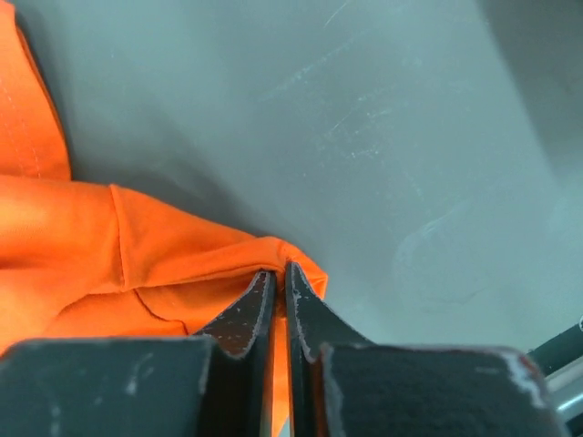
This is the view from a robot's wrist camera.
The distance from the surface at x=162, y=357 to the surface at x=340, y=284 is 15 cm.
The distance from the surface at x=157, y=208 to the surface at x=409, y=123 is 11 cm.
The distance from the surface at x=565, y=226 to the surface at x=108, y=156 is 22 cm.
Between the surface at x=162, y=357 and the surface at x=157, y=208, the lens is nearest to the surface at x=162, y=357.
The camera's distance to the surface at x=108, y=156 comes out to 15 cm.
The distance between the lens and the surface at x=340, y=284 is 17 cm.
